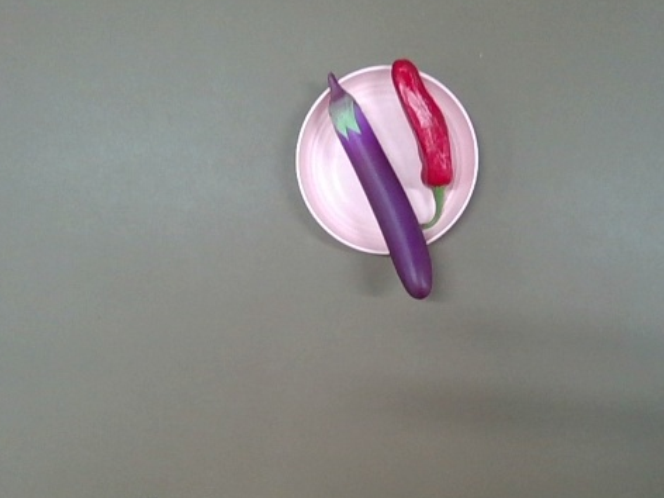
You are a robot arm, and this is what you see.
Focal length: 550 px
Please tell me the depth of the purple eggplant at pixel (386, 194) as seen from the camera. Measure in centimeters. about 56.9 centimeters
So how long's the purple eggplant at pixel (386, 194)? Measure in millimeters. about 253 millimeters
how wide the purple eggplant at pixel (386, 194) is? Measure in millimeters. about 35 millimeters
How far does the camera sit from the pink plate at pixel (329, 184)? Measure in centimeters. about 61.1 centimeters
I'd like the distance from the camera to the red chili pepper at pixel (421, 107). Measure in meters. about 0.556 meters
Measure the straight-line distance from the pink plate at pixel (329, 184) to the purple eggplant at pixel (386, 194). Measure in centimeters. about 7.7 centimeters
